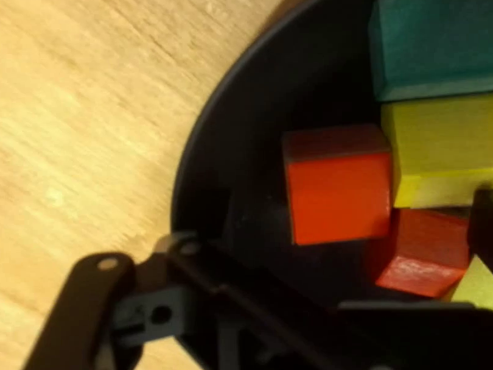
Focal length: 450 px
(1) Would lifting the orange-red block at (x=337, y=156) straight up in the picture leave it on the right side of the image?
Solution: yes
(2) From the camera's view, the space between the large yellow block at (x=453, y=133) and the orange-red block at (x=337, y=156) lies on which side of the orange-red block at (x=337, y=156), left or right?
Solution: right
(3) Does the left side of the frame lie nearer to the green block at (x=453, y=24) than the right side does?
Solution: no
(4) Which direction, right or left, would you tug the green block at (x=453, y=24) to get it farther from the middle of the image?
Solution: right
